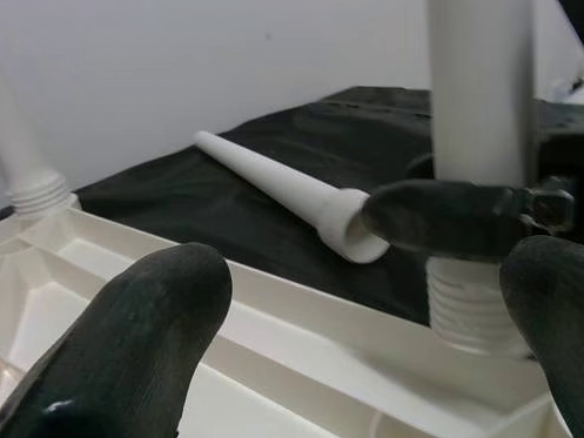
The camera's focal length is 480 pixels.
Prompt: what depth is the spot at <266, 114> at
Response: Approximately 0.686 m

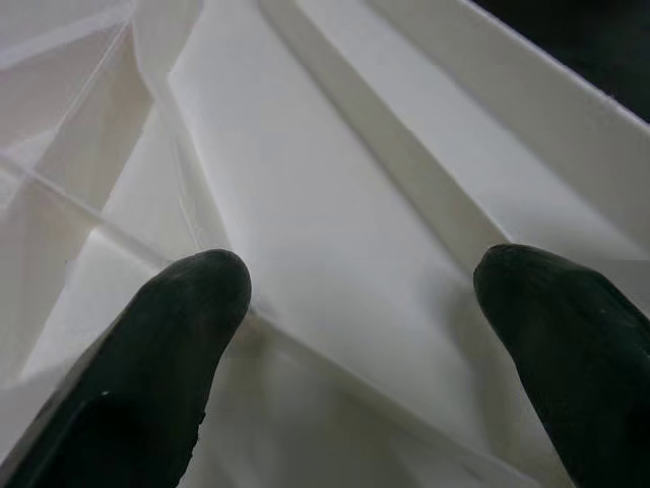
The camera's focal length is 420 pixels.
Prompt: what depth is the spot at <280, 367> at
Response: Approximately 0.110 m

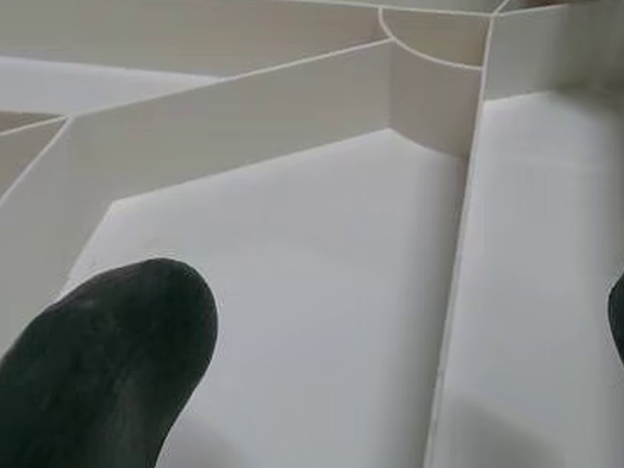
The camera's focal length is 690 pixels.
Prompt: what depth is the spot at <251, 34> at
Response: Approximately 0.224 m

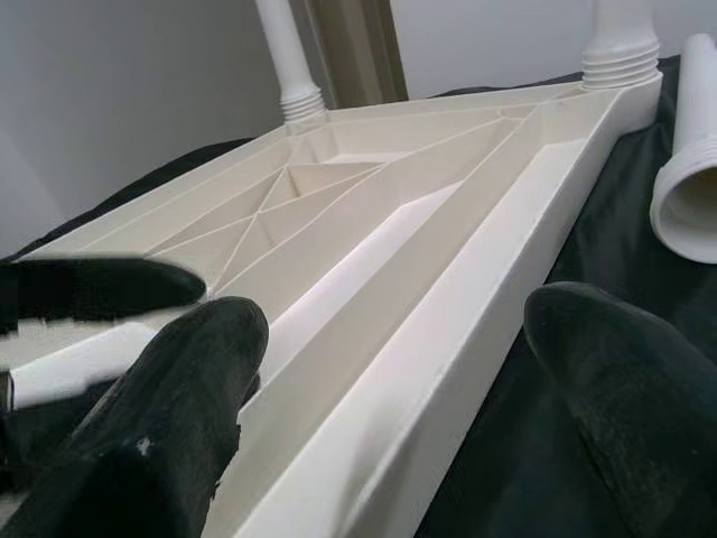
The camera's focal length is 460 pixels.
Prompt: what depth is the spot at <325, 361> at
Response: Approximately 0.155 m

